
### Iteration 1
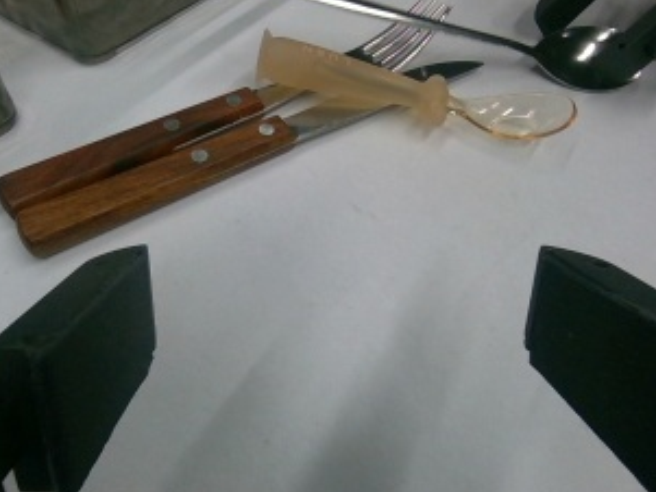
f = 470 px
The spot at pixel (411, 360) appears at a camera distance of 14.0 cm.

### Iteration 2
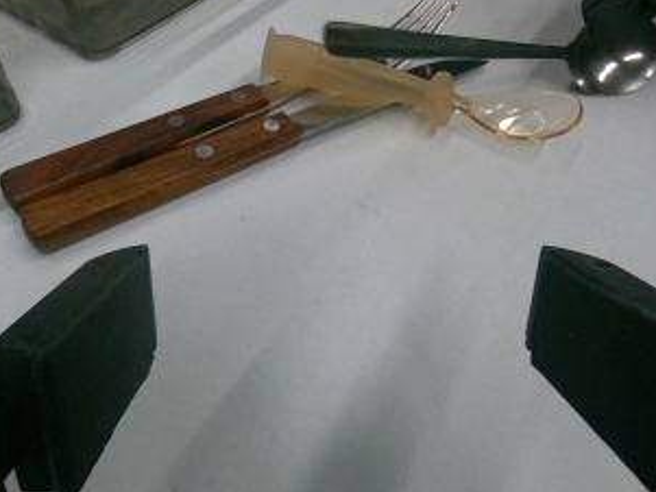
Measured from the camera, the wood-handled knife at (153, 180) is 15.1 cm away.
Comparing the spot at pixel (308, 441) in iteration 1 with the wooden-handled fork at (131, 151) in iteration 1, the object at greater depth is the wooden-handled fork at (131, 151) in iteration 1.
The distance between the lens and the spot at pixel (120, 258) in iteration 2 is 8.5 cm.
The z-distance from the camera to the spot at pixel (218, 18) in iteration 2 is 22.8 cm.
